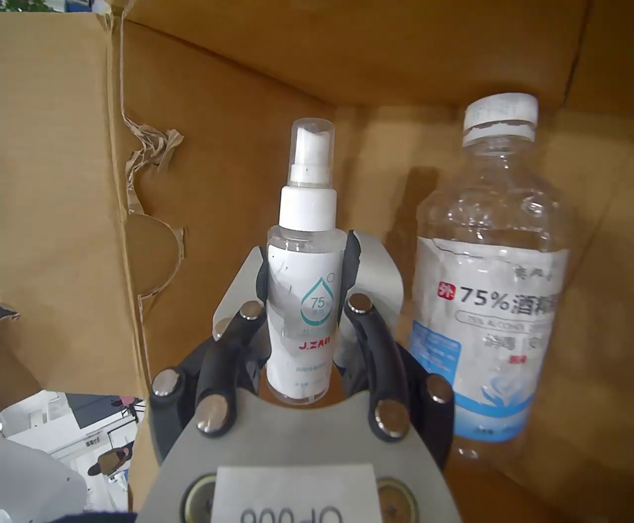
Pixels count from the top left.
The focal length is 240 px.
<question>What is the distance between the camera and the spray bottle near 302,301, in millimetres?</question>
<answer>107 millimetres</answer>
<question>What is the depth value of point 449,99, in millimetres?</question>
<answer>127 millimetres</answer>
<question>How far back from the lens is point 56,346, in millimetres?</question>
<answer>139 millimetres</answer>
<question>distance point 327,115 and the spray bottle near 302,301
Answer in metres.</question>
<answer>0.154 metres</answer>
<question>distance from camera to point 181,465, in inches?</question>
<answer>1.9 inches</answer>
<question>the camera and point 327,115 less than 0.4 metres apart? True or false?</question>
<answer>True</answer>
